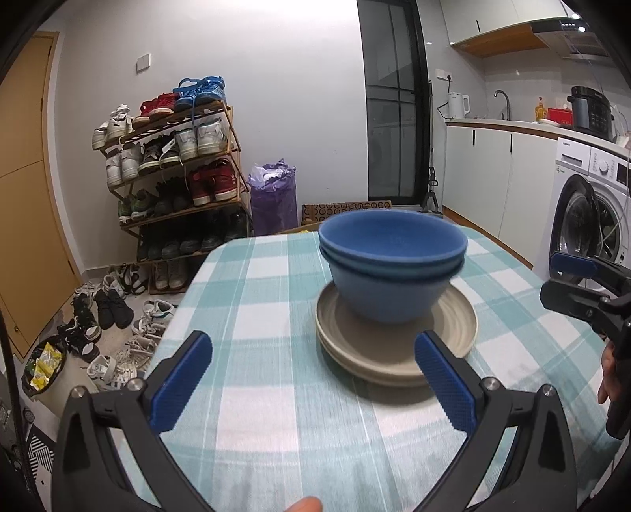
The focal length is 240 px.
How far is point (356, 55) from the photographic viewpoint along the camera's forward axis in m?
0.892

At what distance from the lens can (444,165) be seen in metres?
1.819

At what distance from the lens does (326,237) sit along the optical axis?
0.254 metres

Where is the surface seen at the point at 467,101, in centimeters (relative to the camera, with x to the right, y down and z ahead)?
(128.9, -134.6, 138.5)

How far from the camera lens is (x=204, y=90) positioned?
0.756 metres

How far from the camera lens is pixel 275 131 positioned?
1069mm

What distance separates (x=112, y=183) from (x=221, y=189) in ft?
1.804

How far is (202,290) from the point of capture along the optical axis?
0.390 m

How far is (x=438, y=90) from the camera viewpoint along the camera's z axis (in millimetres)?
1488

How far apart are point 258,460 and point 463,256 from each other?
0.268 meters

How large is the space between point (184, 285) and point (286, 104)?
107.4 centimetres

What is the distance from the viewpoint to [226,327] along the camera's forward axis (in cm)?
30.8

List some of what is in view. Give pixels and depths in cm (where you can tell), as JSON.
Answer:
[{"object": "shoe rack", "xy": [178, 173], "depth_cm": 100.5}, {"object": "checked table", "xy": [268, 394], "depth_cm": 21.8}, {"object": "purple bag", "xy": [272, 201], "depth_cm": 91.4}, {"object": "washing machine", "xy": [592, 221]}]

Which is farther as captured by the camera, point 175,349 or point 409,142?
point 409,142

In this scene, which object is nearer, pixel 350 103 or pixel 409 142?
pixel 350 103

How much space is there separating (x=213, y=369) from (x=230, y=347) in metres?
0.040

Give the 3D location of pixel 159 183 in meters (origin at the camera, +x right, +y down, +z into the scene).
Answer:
(-0.755, -0.383, 0.975)

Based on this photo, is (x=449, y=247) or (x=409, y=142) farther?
(x=409, y=142)
